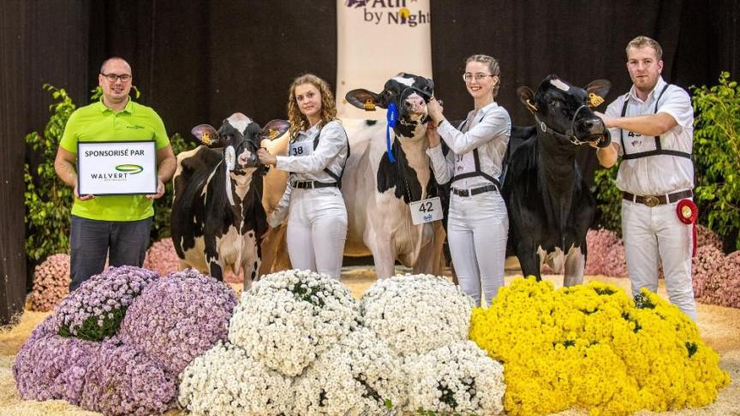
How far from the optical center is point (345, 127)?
5.24 metres

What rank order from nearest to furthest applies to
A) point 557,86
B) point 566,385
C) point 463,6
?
point 566,385 → point 557,86 → point 463,6

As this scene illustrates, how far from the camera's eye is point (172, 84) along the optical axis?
25.5ft

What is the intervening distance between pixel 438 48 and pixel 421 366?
500cm

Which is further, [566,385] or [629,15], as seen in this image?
[629,15]

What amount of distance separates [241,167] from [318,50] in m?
3.74

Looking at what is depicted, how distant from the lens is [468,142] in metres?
3.88

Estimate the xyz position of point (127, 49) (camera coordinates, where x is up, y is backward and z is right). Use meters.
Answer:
(1.52, -7.62, -2.32)

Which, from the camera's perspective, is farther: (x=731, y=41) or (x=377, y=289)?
(x=731, y=41)

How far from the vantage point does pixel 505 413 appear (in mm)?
3229

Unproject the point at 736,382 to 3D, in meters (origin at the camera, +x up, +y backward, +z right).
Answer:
(-0.81, -3.69, 1.69)

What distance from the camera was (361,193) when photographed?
4.64 metres

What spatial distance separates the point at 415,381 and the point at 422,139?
58.9 inches

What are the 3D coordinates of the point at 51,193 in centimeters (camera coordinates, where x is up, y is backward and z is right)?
(12, -636, -254)

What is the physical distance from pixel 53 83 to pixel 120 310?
3455 mm

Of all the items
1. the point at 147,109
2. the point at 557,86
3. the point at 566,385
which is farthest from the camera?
the point at 147,109

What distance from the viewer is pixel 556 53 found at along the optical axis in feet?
25.5

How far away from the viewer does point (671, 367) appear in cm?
325

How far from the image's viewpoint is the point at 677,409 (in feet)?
10.7

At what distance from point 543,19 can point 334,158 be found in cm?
427

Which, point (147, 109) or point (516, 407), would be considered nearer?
point (516, 407)

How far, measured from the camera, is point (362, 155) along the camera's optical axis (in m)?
4.79

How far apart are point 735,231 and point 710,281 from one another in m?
0.76
